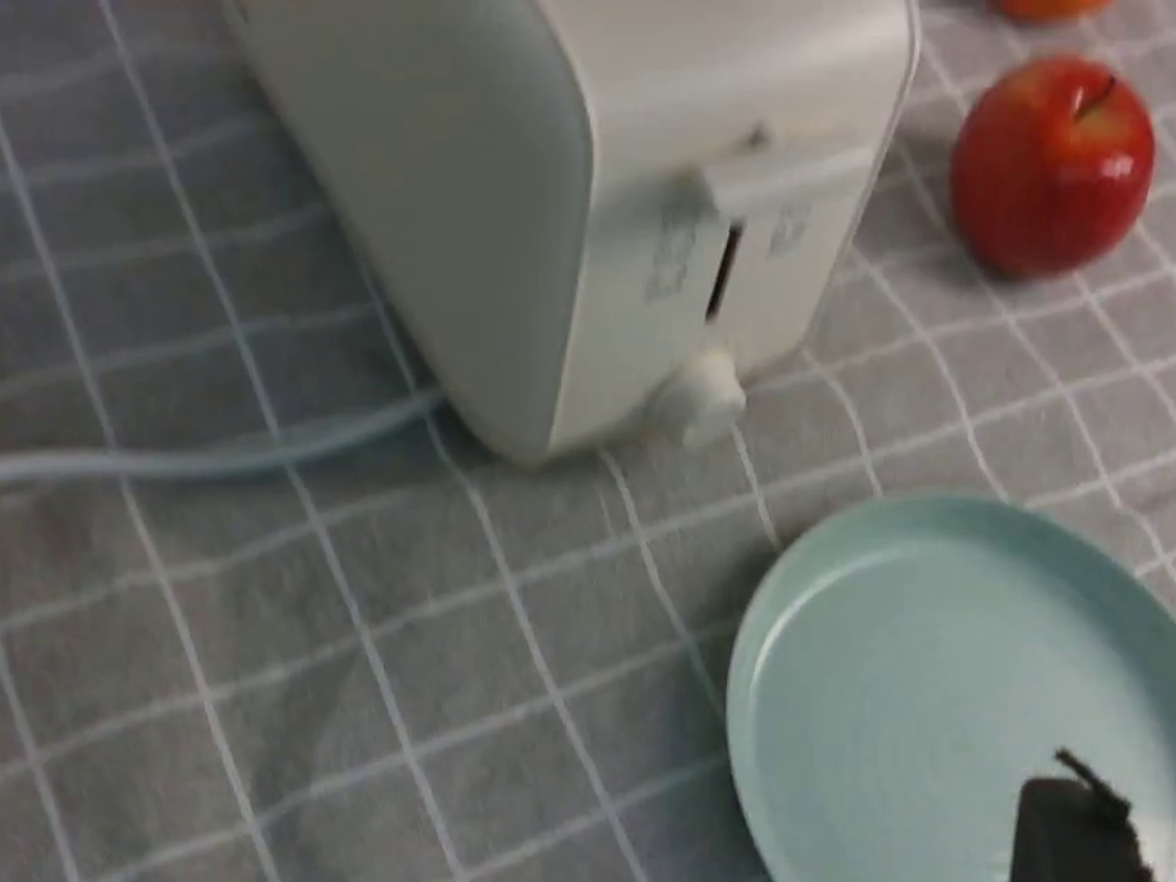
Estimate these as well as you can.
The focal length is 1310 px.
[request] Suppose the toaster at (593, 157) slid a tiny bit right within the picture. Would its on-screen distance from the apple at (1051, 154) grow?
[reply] no
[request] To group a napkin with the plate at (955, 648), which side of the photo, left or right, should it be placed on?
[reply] right
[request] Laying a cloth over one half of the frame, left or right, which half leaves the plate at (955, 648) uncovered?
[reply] left
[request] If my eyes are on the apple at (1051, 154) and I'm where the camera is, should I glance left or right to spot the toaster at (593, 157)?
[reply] left
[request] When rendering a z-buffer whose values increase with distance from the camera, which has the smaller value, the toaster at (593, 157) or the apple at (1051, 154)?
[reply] the toaster
